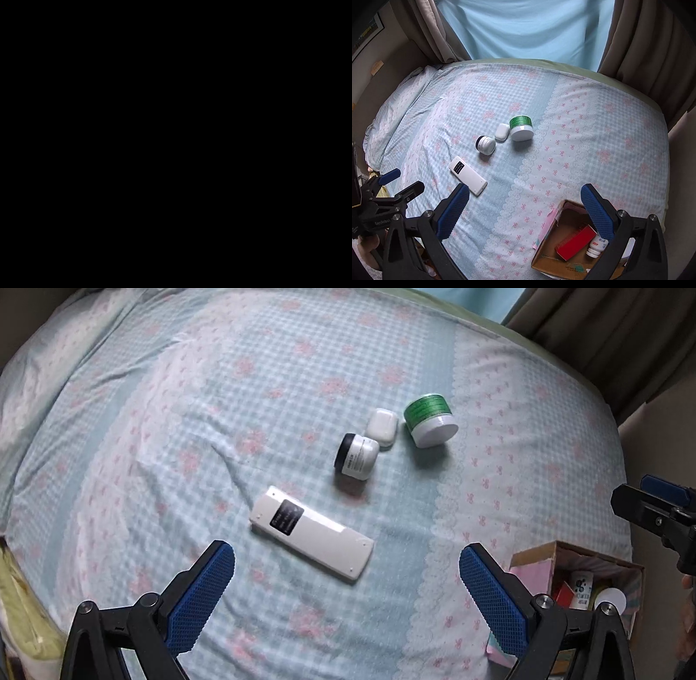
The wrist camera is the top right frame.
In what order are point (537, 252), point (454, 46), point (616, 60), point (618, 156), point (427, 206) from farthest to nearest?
point (454, 46), point (616, 60), point (427, 206), point (618, 156), point (537, 252)

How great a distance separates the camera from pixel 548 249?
268mm

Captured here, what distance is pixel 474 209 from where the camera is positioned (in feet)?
1.161

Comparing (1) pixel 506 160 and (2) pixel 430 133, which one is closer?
(1) pixel 506 160

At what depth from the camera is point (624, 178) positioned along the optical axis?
304mm

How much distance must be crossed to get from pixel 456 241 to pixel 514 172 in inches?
12.36

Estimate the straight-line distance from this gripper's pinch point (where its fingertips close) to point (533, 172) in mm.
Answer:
246

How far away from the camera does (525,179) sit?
36.7 centimetres

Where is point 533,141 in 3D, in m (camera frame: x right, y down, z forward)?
(0.028, -0.015, 0.408)

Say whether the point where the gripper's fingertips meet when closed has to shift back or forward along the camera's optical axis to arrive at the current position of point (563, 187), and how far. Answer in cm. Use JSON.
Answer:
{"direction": "forward", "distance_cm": 20.9}

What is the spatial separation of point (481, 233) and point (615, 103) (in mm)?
652

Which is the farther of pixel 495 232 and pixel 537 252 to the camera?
pixel 495 232

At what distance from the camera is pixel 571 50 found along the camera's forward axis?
0.626 metres

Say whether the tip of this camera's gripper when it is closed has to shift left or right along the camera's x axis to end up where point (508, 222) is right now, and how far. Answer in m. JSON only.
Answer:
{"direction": "left", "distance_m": 0.046}

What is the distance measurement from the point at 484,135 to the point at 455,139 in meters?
0.160

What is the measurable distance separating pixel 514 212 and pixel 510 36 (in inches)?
38.36

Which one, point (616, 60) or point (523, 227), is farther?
point (616, 60)

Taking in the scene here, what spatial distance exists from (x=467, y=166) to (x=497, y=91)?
32.5 centimetres

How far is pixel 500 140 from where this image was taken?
42.9 centimetres

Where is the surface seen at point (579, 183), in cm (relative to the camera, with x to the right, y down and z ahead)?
(15.2, 10.4, 33.2)

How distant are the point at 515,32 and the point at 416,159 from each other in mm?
933

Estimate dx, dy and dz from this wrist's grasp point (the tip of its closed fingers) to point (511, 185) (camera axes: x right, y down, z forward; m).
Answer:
(-0.036, 0.076, 0.237)

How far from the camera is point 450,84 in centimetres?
62.8

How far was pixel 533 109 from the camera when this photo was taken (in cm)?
45.2

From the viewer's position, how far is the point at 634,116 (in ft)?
1.220

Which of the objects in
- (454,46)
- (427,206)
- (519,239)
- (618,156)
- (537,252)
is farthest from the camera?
(454,46)

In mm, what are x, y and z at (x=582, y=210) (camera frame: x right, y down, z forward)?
(132, 145, 254)
